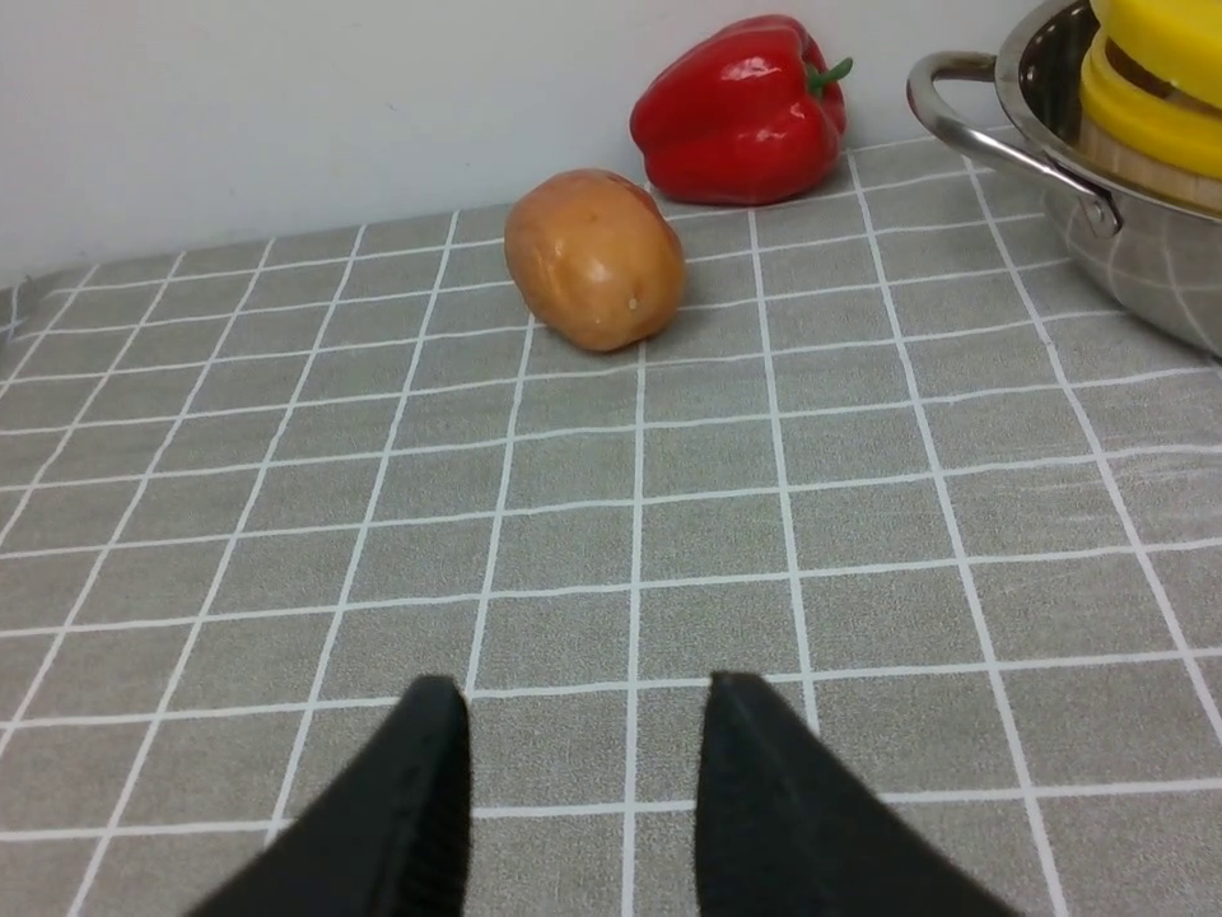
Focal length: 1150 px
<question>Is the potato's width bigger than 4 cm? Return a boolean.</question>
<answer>True</answer>
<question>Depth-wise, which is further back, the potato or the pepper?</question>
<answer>pepper</answer>
